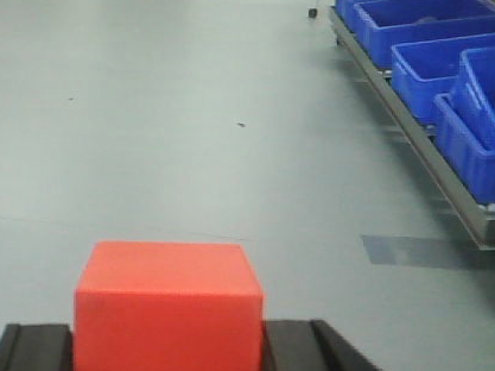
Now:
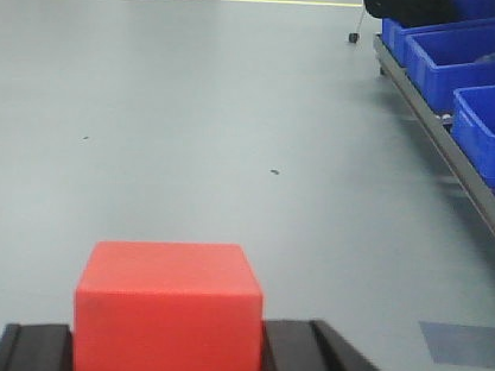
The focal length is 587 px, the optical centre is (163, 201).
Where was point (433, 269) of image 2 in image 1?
[375, 197]
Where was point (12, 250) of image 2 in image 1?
[11, 188]
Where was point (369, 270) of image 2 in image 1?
[321, 198]
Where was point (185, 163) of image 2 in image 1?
[161, 118]
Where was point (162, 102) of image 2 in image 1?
[138, 69]
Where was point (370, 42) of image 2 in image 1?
[327, 14]
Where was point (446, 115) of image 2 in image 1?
[388, 71]
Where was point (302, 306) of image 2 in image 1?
[263, 226]
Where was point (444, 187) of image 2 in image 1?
[388, 134]
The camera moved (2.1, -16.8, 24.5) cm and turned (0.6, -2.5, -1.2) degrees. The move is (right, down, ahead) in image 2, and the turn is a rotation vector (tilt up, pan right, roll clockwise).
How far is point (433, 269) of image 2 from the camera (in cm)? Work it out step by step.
Same point in image 1: (375, 197)
Lens distortion: small
Without the rotation = (375, 197) rotated by (-0.6, 2.5, 1.2) degrees = (404, 208)
Shift in y = 208 − 269 = -61 px
Pixels from centre = 208 − 201 = 7 px
Depth = (focal length × move down − pixels from centre × move ahead) ÷ shift = (587 × (-16.8) − 7 × 24.5) ÷ (-61) = (-9861.6 − 171.5) ÷ (-61) = -10033.1 ÷ (-61) = 164.5 cm
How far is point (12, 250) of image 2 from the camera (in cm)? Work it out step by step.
Same point in image 1: (11, 188)
Lens distortion: small
Without the rotation = (11, 188) rotated by (-0.6, 2.5, 1.2) degrees = (38, 191)
Shift in y = 191 − 250 = -59 px
Pixels from centre = 191 − 201 = -10 px
Depth = (focal length × move down − pixels from centre × move ahead) ÷ shift = (587 × (-16.8) − (-10) × 24.5) ÷ (-59) = (-9861.6 − (-245)) ÷ (-59) = -9616.6 ÷ (-59) = 163.0 cm
